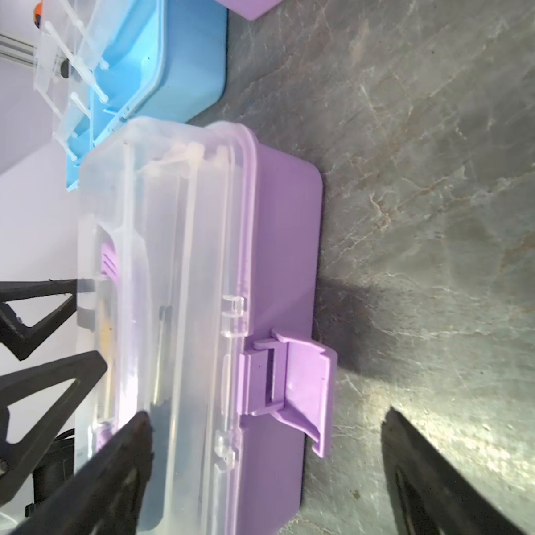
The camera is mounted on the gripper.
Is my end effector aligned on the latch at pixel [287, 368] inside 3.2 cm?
nope
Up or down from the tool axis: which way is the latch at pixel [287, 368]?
down
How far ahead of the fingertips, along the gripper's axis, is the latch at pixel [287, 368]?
around 7.1 cm
